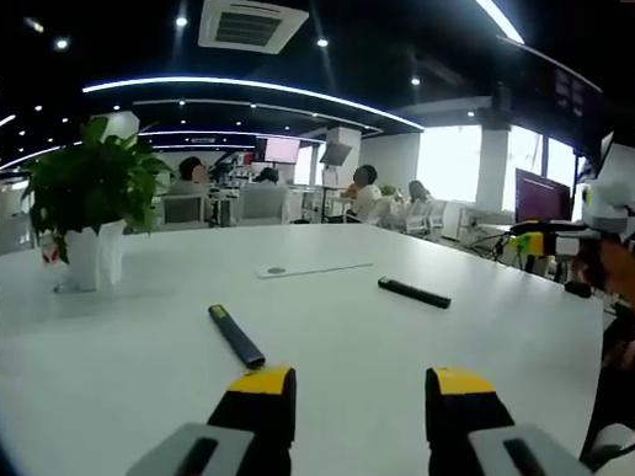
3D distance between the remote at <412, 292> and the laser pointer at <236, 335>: 32 cm
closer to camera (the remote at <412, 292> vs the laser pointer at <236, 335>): the laser pointer
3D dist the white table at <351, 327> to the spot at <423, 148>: 587 cm
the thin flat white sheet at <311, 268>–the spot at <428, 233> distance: 389 cm
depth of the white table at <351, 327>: 34 cm
